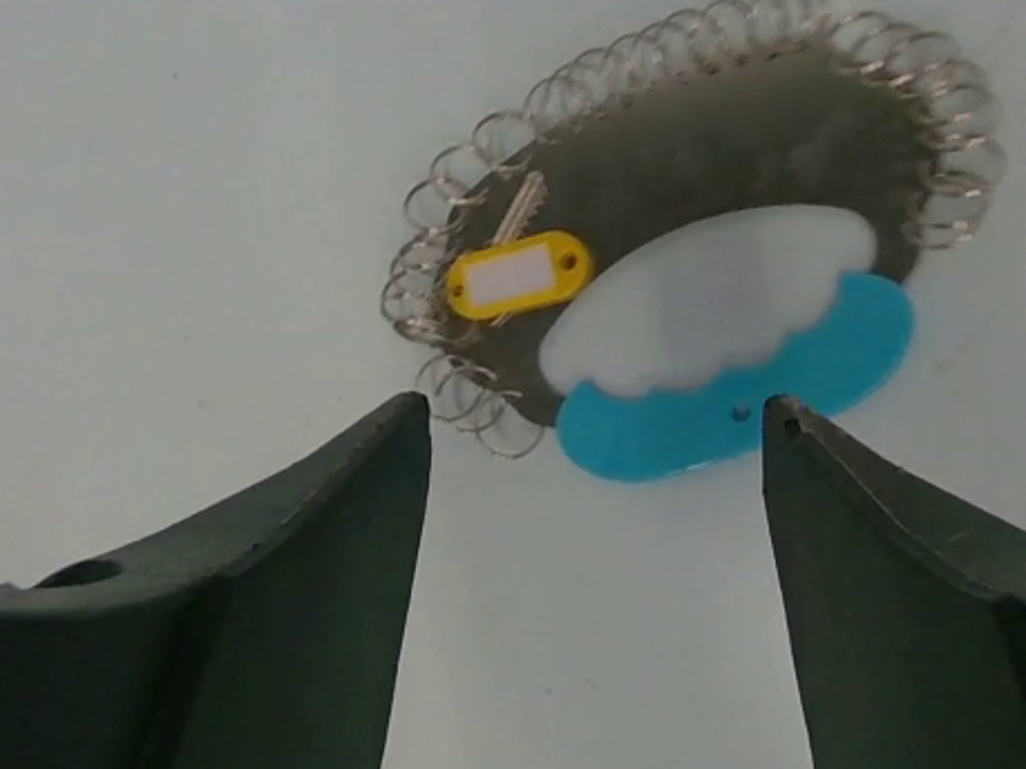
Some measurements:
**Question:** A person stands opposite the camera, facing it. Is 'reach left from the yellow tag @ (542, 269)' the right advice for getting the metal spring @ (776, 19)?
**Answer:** yes

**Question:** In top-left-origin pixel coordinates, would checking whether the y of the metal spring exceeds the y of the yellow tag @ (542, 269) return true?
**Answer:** no

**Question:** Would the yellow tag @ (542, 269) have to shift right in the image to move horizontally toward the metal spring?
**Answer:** yes

